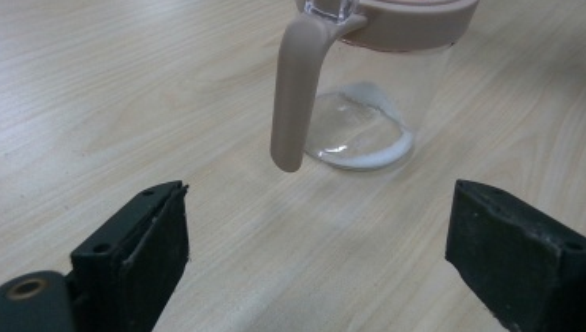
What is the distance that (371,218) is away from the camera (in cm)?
17.8

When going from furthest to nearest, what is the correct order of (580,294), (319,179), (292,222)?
1. (319,179)
2. (292,222)
3. (580,294)

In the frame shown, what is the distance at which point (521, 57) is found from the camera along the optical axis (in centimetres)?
30.4

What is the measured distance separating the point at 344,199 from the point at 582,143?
17.7 centimetres

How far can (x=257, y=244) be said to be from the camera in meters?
0.164

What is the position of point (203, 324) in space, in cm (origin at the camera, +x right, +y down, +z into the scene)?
(-3.6, 6.5, 13.8)

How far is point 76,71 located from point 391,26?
0.224 meters

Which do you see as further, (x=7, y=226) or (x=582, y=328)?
(x=7, y=226)

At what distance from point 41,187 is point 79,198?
2.3cm

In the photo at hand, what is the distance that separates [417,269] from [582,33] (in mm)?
345

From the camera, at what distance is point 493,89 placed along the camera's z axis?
268mm

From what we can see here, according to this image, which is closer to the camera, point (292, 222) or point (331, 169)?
point (292, 222)

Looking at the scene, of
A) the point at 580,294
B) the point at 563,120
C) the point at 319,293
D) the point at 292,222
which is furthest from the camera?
the point at 563,120

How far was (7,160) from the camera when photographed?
188 mm

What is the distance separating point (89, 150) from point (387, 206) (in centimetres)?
17.1

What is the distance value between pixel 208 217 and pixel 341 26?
0.108m

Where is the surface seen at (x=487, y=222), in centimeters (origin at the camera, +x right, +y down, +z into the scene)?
(4.3, 1.2, 7.5)

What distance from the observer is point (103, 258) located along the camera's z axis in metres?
0.061

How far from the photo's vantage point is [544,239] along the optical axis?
0.063 metres

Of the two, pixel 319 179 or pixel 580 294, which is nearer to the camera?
pixel 580 294

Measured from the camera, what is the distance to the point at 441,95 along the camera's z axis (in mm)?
257

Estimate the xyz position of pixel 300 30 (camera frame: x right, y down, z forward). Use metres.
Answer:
(0.003, -0.049, 0.127)

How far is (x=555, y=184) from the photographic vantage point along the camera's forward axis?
20.4 centimetres
